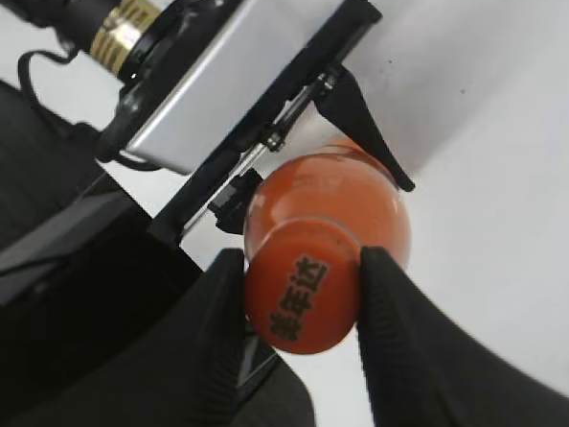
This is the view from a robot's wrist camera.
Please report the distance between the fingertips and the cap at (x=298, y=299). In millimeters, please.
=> 9 mm.
